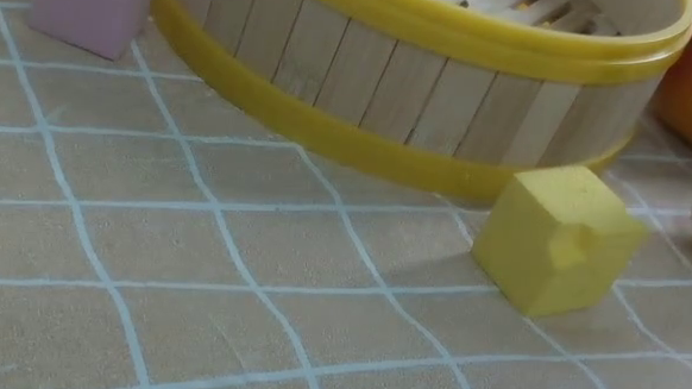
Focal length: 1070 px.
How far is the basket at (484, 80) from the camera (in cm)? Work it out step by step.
Physical span: about 18.2 cm
Edge pixels: (177, 52), (679, 52)
Span in pixels = 679 - 177 = 502 px
Distance = focal length * physical span / span in pixels = 1070 * 18.2 / 502 = 38.8 cm
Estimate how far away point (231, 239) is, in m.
0.336
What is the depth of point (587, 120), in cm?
38.2
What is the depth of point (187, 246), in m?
0.327
